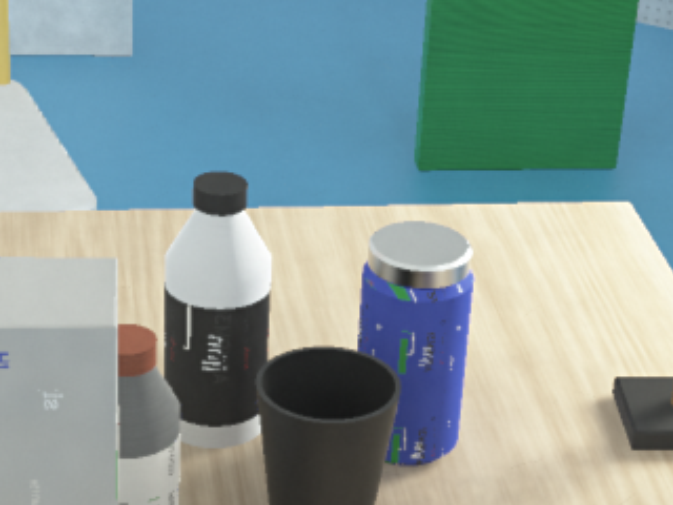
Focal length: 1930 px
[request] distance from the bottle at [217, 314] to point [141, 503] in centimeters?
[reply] about 13.7cm
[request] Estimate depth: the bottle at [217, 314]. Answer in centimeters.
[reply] about 109.6cm
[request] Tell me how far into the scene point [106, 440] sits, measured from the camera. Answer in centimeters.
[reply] about 87.1cm
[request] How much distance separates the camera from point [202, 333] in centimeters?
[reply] about 110.2cm
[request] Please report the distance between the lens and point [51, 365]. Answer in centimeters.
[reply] about 85.0cm
